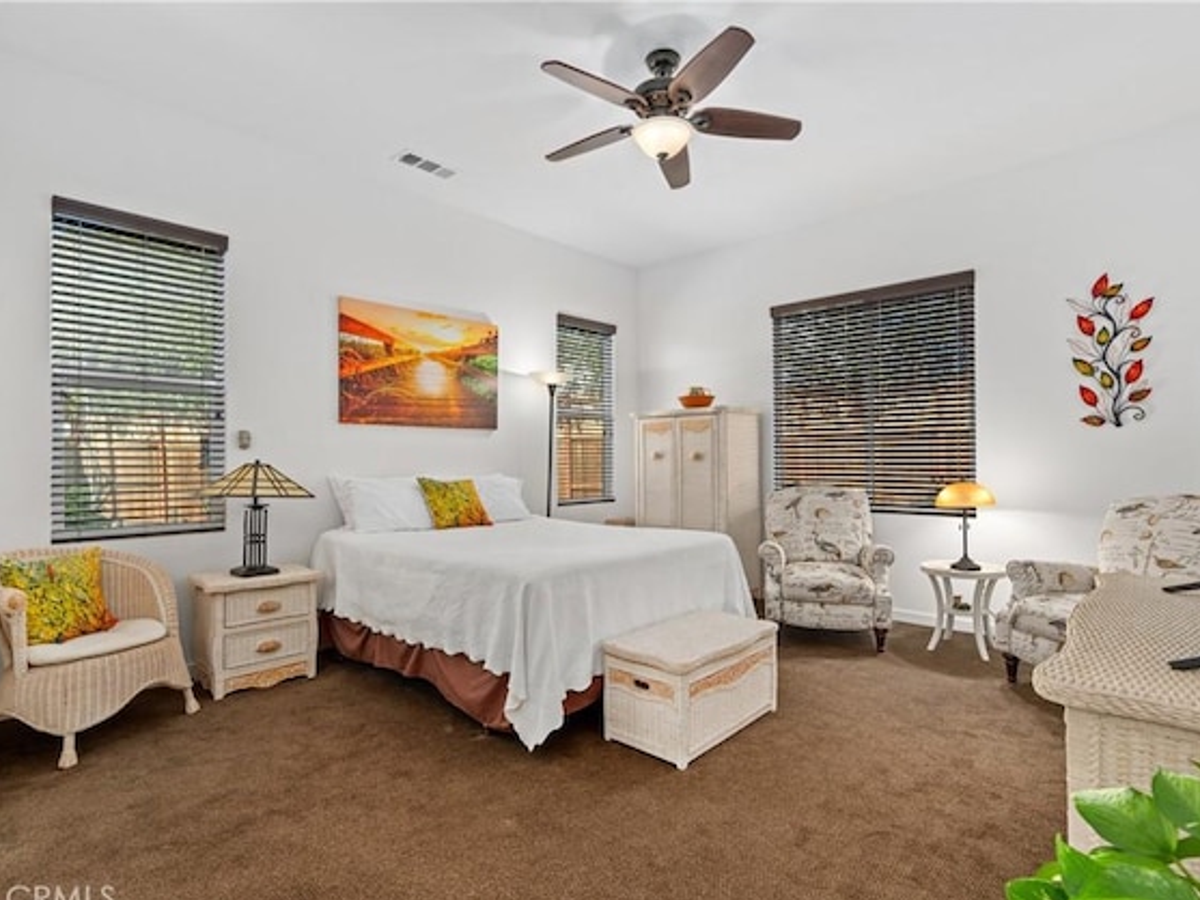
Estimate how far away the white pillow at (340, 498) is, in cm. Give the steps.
Edges: (342, 475), (344, 526)
True size ≈ 30.1 cm
Size in the image = √((344 - 342)² + (526 - 475)²) = 51 px
Focal length ≈ 680 px
Distance = focal length · true size / size in the image = 680 · 30.1 / 51 = 401.3 cm
